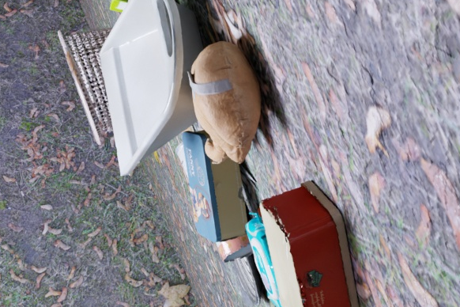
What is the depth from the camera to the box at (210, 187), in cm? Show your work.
Opposite edges: (201, 132), (219, 241)
Real size parallel to the image plane ~ 17.1 cm
Size in the image = sqrt((219 - 201)**2 + (241 - 132)**2) = 110 px
Focal length ~ 730 px
Distance = focal length * real size / size in the image = 730 * 17.1 / 110 = 113.5 cm
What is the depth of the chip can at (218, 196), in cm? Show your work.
Opposite edges: (202, 133), (233, 260)
Real size parallel to the image plane ~ 22.2 cm
Size in the image = sqrt((233 - 202)**2 + (260 - 133)**2) = 131 px
Distance = focal length * real size / size in the image = 730 * 22.2 / 131 = 123.7 cm
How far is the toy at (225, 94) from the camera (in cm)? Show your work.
Opposite edges: (216, 41), (238, 163)
Real size parallel to the image plane ~ 15.4 cm
Size in the image = sqrt((238 - 216)**2 + (163 - 41)**2) = 124 px
Distance = focal length * real size / size in the image = 730 * 15.4 / 124 = 90.7 cm
